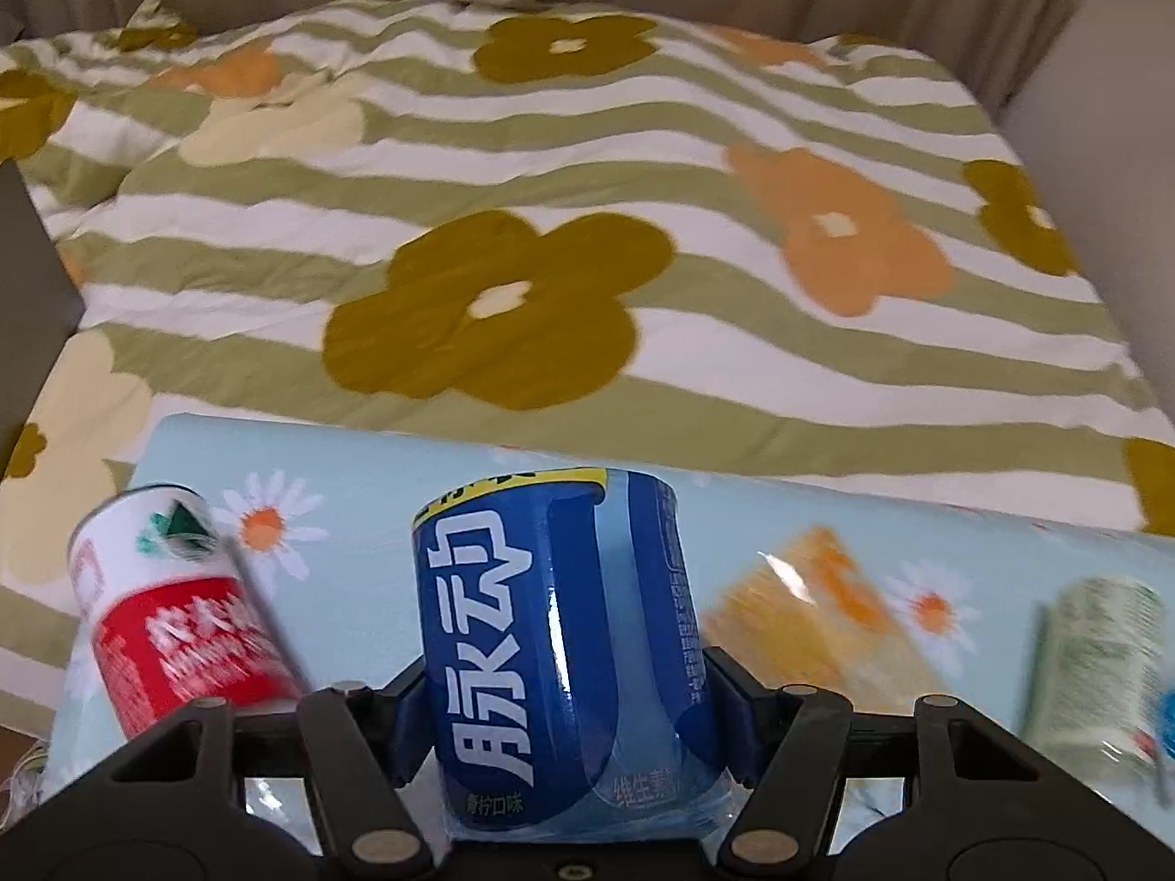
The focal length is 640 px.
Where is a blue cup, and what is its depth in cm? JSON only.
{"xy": [554, 651], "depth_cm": 10.8}
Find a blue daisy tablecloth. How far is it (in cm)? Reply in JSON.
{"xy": [383, 458], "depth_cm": 25.5}
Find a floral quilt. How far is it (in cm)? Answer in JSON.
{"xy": [502, 204], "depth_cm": 58.8}
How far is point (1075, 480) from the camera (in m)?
0.407
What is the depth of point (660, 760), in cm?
10.7
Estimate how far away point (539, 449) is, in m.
0.449
